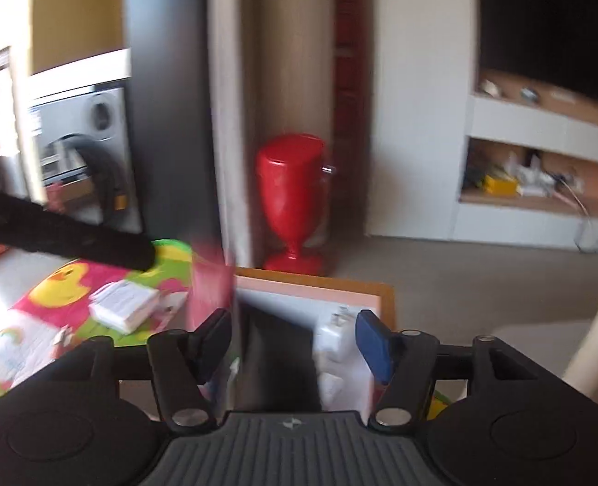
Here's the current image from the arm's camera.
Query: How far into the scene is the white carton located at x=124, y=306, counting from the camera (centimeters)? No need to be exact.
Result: roughly 38 cm
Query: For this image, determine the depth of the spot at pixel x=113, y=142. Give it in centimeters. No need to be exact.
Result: roughly 117 cm
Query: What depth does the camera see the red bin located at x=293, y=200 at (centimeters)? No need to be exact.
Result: roughly 118 cm
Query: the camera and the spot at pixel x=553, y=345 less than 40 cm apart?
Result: no
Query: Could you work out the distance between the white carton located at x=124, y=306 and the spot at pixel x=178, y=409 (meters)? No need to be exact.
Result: roughly 0.38 m
